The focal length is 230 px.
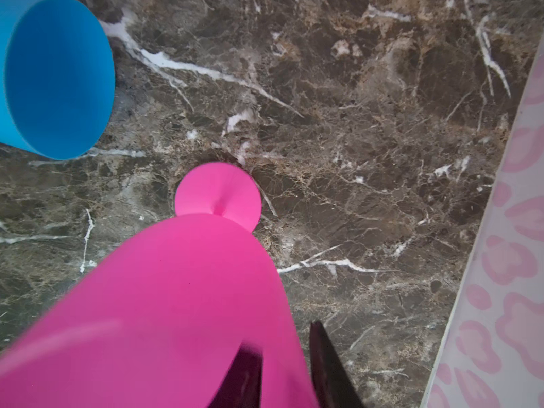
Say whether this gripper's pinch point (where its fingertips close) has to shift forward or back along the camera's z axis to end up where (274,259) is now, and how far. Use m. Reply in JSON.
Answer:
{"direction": "forward", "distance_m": 0.139}

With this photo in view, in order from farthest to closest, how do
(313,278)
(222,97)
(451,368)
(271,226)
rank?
(451,368), (313,278), (271,226), (222,97)

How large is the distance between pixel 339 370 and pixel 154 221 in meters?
0.191

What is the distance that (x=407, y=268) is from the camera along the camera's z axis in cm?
25.9

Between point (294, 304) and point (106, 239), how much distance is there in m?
0.189

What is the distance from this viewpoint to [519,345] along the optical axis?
27.3 centimetres

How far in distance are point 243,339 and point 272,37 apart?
201 mm

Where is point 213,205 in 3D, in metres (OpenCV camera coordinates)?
(-0.052, 0.002, 0.208)

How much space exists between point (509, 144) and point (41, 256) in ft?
1.541

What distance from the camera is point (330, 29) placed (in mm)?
190

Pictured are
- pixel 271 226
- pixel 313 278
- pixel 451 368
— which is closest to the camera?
pixel 271 226

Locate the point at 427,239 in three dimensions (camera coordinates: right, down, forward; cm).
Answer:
(18.1, 3.9, 25.3)

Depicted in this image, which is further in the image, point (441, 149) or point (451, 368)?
point (451, 368)

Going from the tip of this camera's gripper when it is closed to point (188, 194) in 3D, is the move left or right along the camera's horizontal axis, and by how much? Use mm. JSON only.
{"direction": "left", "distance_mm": 77}

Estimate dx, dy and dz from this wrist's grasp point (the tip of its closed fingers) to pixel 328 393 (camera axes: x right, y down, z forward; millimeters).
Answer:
(10, -3, -34)

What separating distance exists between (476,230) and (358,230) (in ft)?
0.509

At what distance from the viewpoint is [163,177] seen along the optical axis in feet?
0.659

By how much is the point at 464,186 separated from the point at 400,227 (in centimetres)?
8.6

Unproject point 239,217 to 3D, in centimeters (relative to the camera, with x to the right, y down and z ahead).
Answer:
(-2.9, 1.2, 21.3)

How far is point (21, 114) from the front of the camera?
128 mm

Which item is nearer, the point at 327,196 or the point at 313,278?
the point at 327,196

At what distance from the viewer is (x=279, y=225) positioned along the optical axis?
225 millimetres

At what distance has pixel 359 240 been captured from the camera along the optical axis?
24.1 centimetres

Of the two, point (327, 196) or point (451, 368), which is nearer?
point (327, 196)

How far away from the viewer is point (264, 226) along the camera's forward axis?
22.3cm

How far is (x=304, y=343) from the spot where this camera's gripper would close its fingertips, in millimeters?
201

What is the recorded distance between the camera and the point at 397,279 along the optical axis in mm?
261
